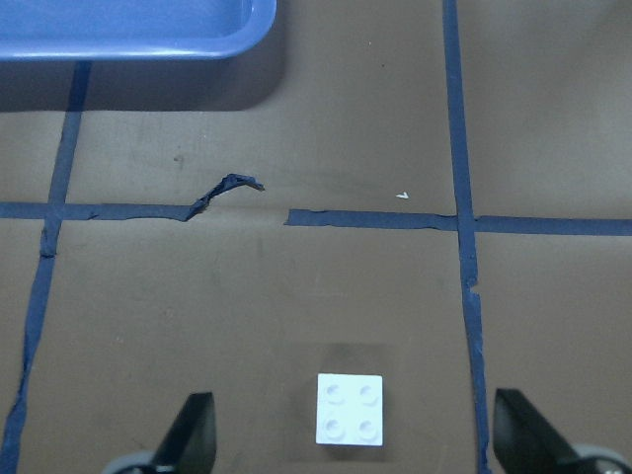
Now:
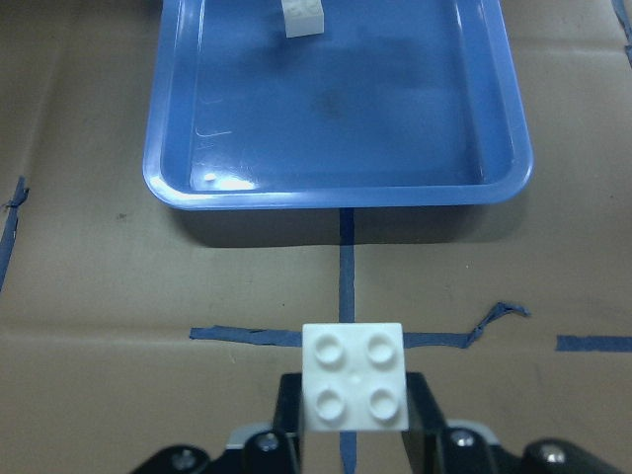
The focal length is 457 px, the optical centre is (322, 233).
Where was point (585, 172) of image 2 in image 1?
[360, 40]
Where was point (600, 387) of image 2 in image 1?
[327, 263]
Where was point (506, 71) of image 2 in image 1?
out of view
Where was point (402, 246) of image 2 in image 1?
[136, 113]
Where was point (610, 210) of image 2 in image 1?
[378, 80]
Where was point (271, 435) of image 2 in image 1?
on the gripper
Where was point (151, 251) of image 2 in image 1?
out of view
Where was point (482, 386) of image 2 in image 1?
[196, 260]
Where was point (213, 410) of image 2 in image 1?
out of view
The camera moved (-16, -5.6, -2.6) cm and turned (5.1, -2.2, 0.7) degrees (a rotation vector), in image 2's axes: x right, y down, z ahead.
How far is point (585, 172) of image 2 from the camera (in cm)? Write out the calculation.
In image 1: (360, 40)
Lens distortion: small
Without the rotation = (360, 40) rotated by (-5.1, 2.2, -0.7) degrees = (374, 85)
Parallax in x = 374 - 585 = -211 px
Pixels from centre = 374 - 322 = 52 px
Depth = (focal length * move right - pixels from centre * move ahead) / parallax = (457 * (-16) - 52 * (-2.6)) / (-211) = (-7312 - (-135.2)) / (-211) = -7176.8 / (-211) = 34.0 cm
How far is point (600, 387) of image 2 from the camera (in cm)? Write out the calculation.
In image 1: (327, 263)
Lens distortion: small
Without the rotation = (327, 263) rotated by (-5.1, 2.2, -0.7) degrees = (345, 304)
Parallax in x = 345 - 600 = -255 px
Pixels from centre = 345 - 322 = 23 px
Depth = (focal length * move right - pixels from centre * move ahead) / parallax = (457 * (-16) - 23 * (-2.6)) / (-255) = (-7312 - (-59.8)) / (-255) = -7252.2 / (-255) = 28.4 cm
